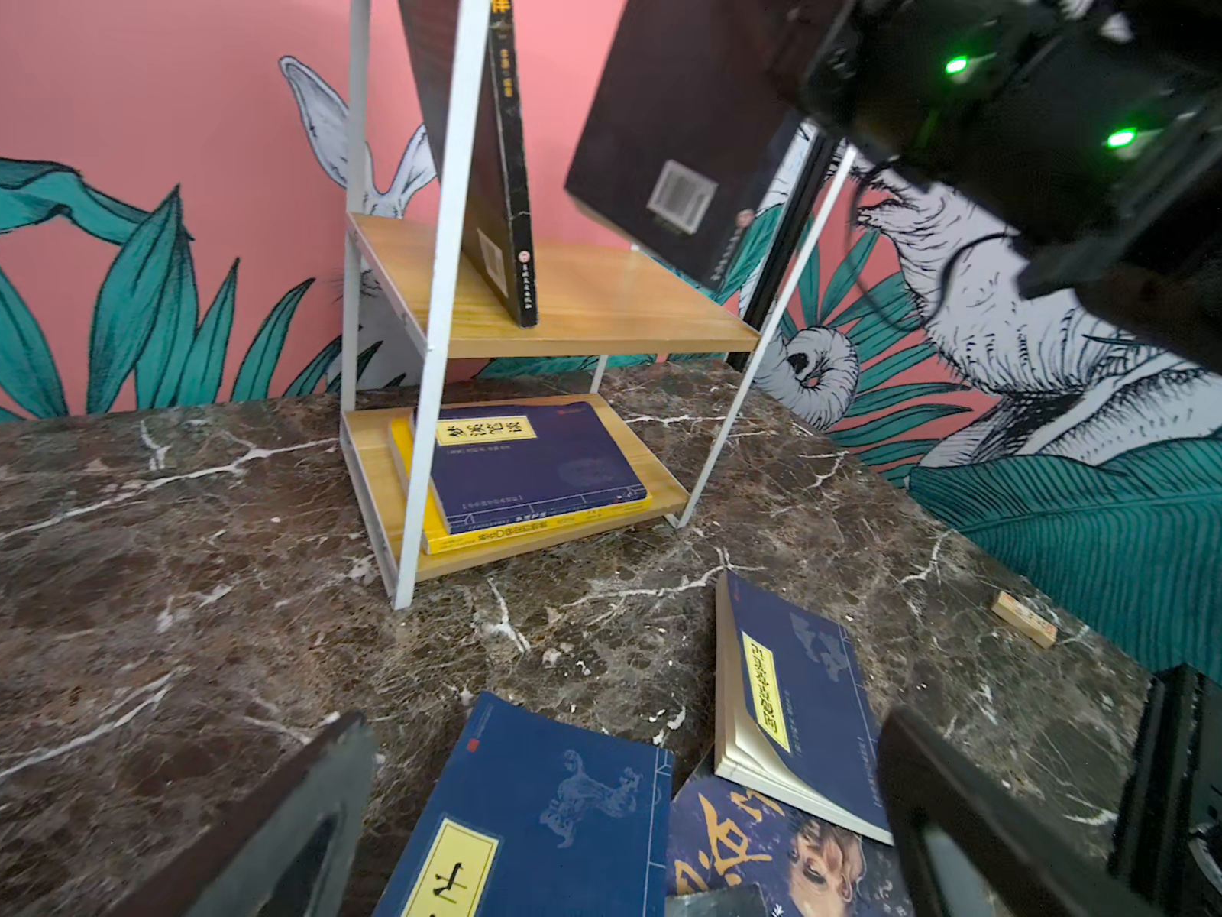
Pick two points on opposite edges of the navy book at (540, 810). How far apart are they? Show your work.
Actual size ~ 13.0 cm
Opposite edges: (427, 804), (666, 818)
Size in the image = sqrt((666 - 427)**2 + (818 - 804)**2) = 239 px
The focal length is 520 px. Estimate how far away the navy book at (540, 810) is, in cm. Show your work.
Distance = focal length * actual size / size in the image = 520 * 13.0 / 239 = 28.3 cm
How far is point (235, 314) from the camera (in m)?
0.486
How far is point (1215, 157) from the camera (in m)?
0.162
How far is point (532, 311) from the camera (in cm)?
31.7
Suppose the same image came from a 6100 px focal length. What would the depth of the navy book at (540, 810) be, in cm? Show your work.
Distance = focal length * actual size / size in the image = 6100 * 13.0 / 239 = 331.8 cm
